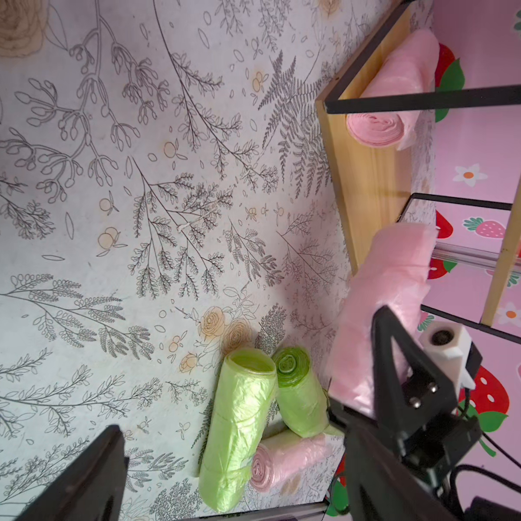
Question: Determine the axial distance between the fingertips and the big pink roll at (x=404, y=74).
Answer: 26.9 centimeters

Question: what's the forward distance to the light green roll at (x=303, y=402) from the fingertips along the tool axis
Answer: 17.1 centimeters

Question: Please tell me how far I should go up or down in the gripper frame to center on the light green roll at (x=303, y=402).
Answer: down by 18.9 centimeters

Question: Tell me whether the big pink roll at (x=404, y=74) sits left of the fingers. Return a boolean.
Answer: false

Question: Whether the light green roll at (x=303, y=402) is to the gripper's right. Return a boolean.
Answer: true

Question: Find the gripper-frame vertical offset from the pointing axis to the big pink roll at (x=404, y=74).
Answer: up by 11.9 centimeters

